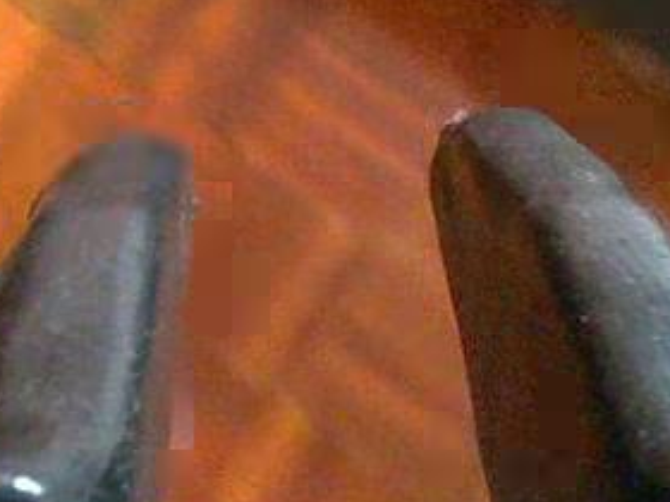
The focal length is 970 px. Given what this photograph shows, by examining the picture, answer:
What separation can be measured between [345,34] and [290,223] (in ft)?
0.498

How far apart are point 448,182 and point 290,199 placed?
62.9 cm

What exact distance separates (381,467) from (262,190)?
226 mm

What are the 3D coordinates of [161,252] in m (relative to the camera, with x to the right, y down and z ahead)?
(-0.013, 0.000, 0.071)

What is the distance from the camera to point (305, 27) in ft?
2.359

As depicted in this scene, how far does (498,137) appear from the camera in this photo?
0.090 m

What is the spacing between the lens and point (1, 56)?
26.75 inches

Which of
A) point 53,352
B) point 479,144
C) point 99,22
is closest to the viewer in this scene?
point 53,352

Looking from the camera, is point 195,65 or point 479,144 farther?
point 195,65

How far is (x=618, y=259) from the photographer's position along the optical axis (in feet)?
0.225

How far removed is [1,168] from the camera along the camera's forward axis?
2.227 feet

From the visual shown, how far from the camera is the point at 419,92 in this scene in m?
0.738

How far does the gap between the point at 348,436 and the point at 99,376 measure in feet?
2.256

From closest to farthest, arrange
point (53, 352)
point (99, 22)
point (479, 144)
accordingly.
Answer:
point (53, 352)
point (479, 144)
point (99, 22)

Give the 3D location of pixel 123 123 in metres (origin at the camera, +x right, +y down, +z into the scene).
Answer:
(-0.160, -0.095, 0.696)

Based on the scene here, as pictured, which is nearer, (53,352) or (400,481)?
(53,352)

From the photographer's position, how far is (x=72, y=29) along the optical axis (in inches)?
27.11

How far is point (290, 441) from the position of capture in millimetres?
727

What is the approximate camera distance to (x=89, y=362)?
0.199 ft

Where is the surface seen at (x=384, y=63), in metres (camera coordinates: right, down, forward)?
(0.036, -0.146, 0.732)

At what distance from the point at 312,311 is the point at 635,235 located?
2.167 ft

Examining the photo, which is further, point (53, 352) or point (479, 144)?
point (479, 144)

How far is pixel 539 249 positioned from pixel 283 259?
25.73 inches
